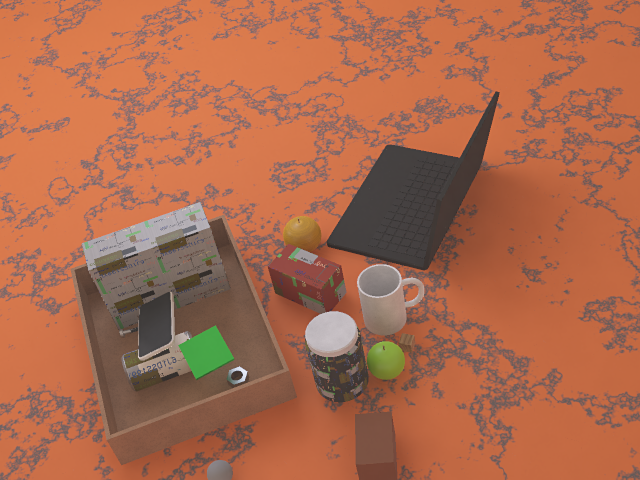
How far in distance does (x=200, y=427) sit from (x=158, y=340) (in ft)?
0.534

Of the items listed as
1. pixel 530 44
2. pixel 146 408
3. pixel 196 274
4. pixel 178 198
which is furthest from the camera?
pixel 530 44

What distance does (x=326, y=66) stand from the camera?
2.137 m

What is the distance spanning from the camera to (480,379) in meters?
1.465

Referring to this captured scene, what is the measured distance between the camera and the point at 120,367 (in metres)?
1.592

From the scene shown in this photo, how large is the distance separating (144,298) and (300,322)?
11.07 inches

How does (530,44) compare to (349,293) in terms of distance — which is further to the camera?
(530,44)

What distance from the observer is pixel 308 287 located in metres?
1.572

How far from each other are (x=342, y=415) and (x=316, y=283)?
9.28 inches

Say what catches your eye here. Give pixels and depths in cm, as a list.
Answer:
- jar (336, 356): 139.0 cm
- nut (235, 374): 153.2 cm

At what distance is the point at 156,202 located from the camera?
188.9 cm

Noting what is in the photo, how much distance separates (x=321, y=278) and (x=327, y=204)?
0.898 feet

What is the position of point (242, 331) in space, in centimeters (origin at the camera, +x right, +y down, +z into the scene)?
(-13.7, 16.1, 160.7)

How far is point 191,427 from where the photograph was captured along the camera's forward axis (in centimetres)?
145.2

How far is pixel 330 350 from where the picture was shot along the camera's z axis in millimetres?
1381

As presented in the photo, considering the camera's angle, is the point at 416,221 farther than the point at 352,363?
Yes

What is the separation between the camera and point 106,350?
1624 mm

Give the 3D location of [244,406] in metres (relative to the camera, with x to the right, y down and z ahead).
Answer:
(-0.121, 0.267, 1.463)
